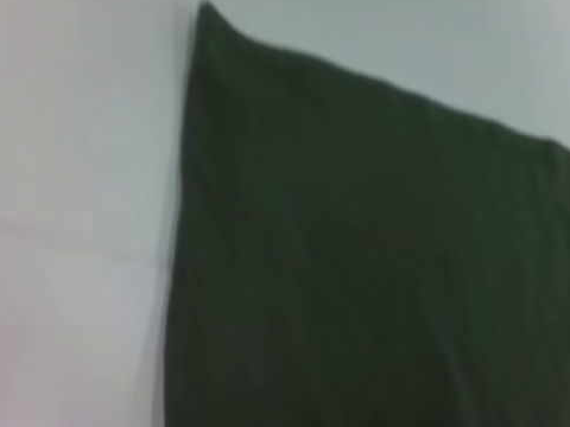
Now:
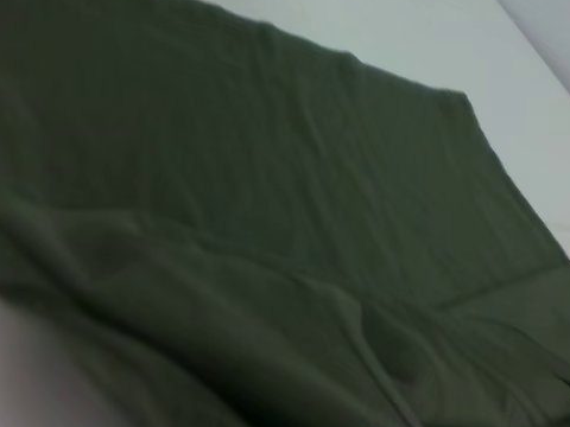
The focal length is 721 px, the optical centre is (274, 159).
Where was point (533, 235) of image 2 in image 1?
out of view
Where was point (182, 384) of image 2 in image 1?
out of view
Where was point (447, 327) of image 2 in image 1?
out of view
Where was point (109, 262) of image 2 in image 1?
out of view
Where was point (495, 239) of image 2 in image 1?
out of view
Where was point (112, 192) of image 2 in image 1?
[397, 420]
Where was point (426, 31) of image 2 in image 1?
out of view
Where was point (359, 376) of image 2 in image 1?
out of view
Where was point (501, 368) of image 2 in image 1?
out of view
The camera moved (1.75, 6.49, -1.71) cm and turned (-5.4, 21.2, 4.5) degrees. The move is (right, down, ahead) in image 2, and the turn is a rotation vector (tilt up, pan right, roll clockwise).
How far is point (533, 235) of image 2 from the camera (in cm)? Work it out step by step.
Match in image 1: out of view, so can't triangulate
Estimated depth ≈ 56.9 cm
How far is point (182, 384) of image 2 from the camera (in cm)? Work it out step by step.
Match in image 1: out of view, so can't triangulate
Estimated depth ≈ 28.1 cm
